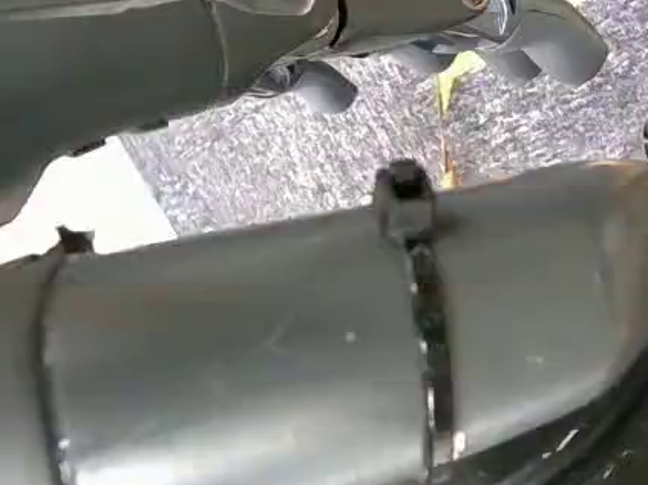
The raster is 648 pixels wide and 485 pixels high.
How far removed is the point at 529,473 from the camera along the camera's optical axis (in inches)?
4.22

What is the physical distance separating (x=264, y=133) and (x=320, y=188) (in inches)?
4.67

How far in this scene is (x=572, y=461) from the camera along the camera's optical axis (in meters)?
0.106

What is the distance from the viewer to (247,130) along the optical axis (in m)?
0.988

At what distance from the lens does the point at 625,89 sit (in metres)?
0.587

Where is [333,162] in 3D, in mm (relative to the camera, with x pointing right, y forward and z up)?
(15, 894, 107)

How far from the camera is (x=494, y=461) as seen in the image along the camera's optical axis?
0.111 m

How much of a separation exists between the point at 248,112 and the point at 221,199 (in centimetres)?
18.4

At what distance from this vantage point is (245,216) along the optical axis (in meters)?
1.075

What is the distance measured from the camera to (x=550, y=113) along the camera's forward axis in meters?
0.653

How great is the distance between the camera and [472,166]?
2.445 ft

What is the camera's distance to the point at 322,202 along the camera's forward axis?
94.2 cm

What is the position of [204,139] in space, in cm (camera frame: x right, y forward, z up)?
(-18.0, 106.4, 16.0)

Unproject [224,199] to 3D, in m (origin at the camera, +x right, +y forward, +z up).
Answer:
(-0.154, 1.096, 0.069)
